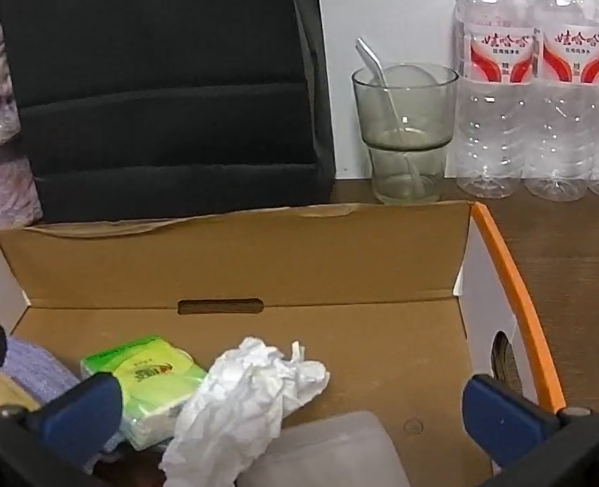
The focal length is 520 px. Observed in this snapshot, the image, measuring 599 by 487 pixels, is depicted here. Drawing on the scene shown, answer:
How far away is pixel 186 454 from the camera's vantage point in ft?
0.556

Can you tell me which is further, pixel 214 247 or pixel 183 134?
pixel 183 134

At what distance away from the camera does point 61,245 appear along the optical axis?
0.333 metres

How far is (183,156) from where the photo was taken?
1.314ft

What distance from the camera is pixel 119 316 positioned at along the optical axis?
1.152 ft

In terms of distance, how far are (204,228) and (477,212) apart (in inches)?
6.35

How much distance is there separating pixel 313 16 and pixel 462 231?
208 mm

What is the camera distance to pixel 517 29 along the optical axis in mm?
359

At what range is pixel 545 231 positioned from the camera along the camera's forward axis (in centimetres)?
39.1

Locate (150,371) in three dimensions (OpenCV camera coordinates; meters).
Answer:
(-0.075, 0.064, 0.251)

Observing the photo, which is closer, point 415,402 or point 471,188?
point 415,402

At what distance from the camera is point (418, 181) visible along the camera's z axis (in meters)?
0.428

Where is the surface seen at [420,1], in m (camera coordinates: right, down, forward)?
(0.105, -0.210, 0.412)

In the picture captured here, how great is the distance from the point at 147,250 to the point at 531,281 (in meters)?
0.261

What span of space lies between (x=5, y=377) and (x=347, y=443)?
0.555 ft

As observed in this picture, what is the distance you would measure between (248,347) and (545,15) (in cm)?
34.3

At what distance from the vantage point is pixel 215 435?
0.171 m

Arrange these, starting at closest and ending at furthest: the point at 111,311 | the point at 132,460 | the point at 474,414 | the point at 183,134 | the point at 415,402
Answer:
the point at 474,414
the point at 132,460
the point at 415,402
the point at 111,311
the point at 183,134

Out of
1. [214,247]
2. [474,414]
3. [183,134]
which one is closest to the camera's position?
[474,414]

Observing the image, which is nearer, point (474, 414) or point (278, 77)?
point (474, 414)

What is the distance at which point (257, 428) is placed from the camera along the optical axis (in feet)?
0.602

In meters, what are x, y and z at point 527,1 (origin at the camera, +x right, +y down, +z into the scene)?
(0.180, -0.191, 0.353)

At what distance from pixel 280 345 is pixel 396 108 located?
0.665ft
